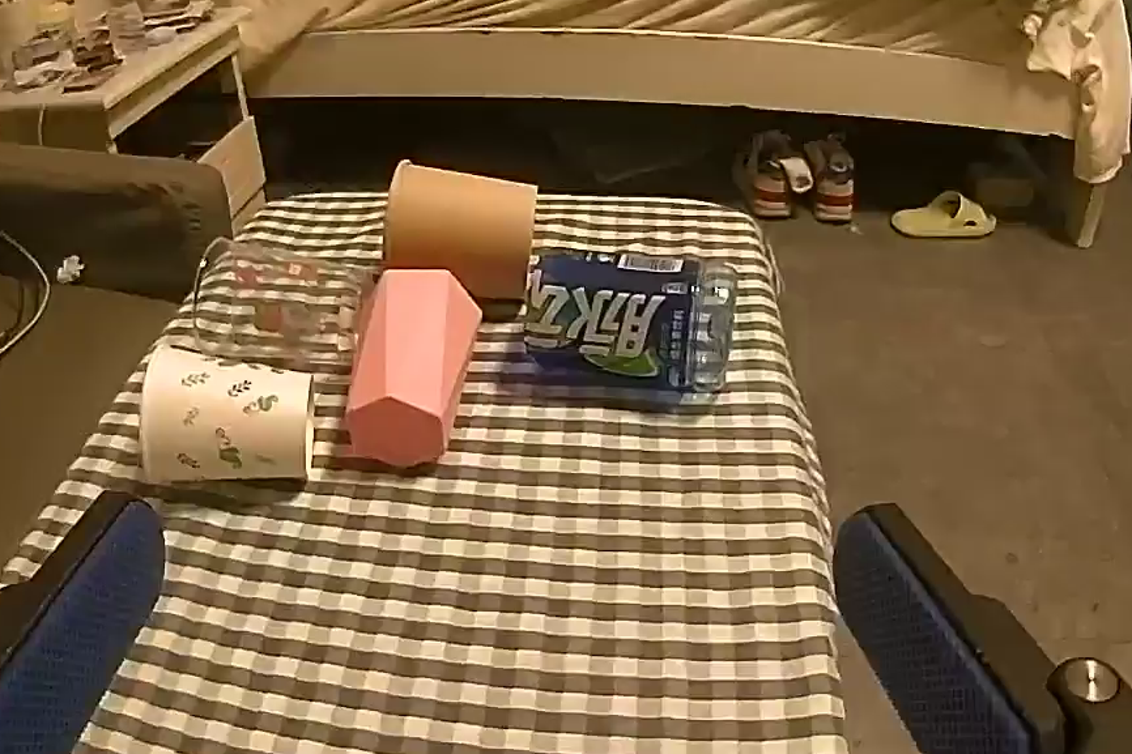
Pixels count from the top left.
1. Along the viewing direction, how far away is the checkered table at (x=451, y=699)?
29.0 cm
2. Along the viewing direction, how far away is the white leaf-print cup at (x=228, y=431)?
35.9 cm
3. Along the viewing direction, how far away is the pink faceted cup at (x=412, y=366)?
39.2 cm
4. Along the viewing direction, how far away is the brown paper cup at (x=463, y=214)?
47.7 cm
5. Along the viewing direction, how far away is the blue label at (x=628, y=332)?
41.3 cm
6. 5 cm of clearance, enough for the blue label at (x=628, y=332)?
no
